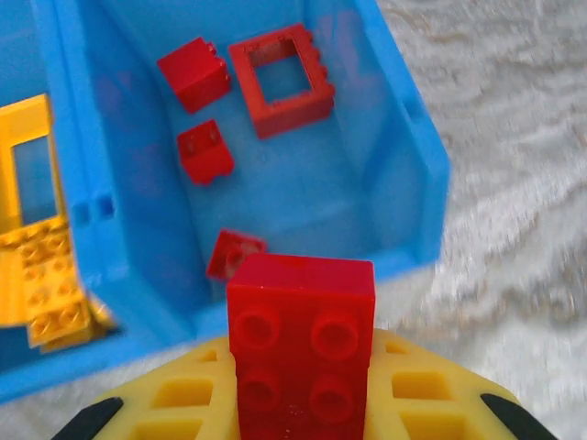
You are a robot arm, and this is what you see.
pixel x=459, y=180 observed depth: 26.3 cm.
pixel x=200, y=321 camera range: 19.3 cm.
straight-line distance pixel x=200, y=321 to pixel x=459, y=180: 20.5 cm.
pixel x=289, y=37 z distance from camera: 26.0 cm.
